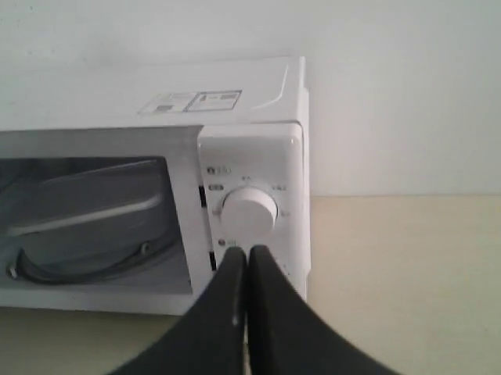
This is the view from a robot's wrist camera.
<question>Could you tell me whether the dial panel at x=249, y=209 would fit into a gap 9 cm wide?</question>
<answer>yep</answer>
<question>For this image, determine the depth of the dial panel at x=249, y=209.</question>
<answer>about 0.301 m</answer>
